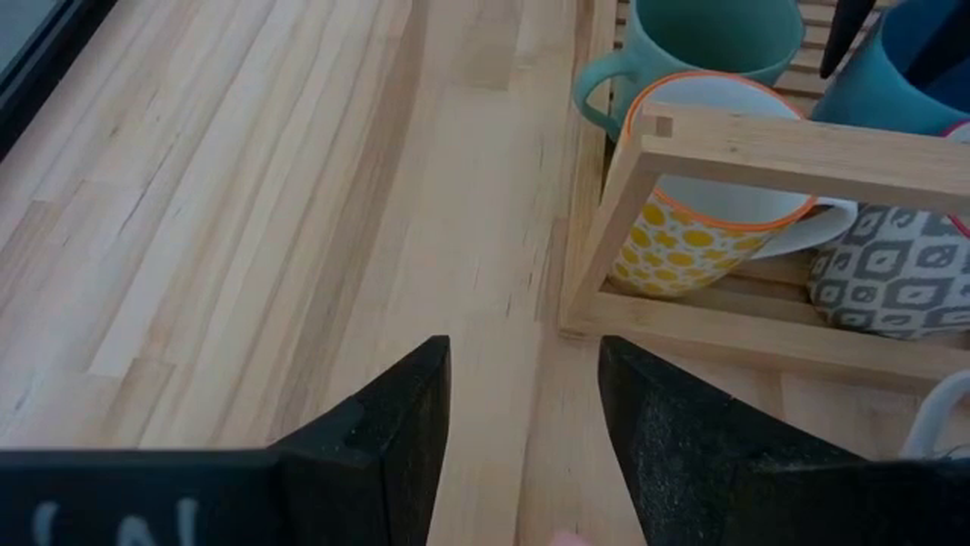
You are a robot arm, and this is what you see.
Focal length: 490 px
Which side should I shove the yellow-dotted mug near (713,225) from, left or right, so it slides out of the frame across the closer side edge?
Left.
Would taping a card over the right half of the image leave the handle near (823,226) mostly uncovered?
No.
